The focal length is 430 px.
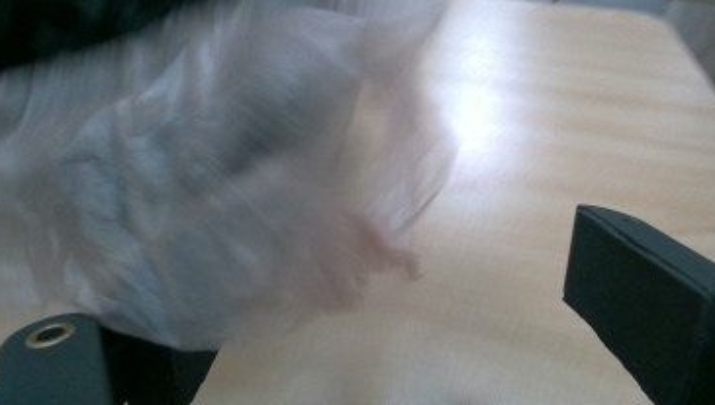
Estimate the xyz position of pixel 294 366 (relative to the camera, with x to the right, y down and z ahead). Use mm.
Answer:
(-20, 53, 137)

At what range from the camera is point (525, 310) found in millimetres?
153

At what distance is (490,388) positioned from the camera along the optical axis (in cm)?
13.3

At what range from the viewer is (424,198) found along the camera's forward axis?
185mm

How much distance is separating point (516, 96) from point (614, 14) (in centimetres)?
17.8

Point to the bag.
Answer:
[222, 173]

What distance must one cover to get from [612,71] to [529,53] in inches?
2.15

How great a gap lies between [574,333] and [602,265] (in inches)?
3.15

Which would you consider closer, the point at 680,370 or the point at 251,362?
the point at 680,370

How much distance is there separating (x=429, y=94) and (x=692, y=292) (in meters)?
0.205

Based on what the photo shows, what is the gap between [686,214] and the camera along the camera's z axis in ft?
0.616

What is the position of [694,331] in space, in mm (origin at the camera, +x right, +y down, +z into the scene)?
(50, 19, 61)

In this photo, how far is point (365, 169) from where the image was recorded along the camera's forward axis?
19.6cm

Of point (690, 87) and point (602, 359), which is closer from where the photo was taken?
point (602, 359)

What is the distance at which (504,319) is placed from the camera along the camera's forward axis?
0.150 metres

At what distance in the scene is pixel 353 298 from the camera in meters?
0.153

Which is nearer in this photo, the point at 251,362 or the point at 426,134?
the point at 251,362

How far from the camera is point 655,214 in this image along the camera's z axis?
0.187 meters
